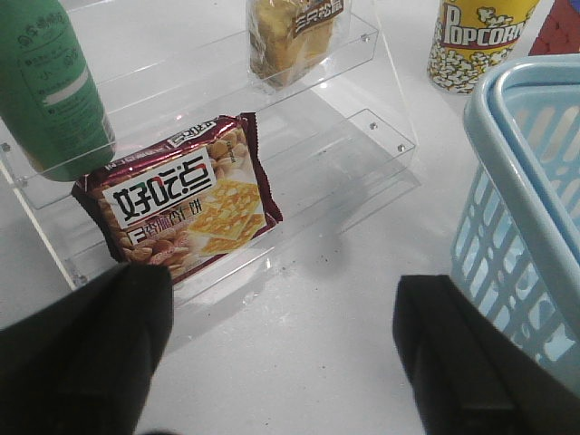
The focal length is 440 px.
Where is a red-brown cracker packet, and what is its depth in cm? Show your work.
Pixel: (181, 204)
Endpoints: (105, 239), (263, 170)
Size in the image = sqrt((263 - 105)^2 + (239 - 170)^2) = 172 px
Actual size ≈ 13.8 cm
Distance = focal length * actual size / size in the image = 440 * 13.8 / 172 = 35.3 cm
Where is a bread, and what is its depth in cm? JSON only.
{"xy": [292, 33], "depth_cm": 37.5}
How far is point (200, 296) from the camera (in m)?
0.395
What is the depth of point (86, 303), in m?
0.088
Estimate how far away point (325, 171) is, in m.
0.494
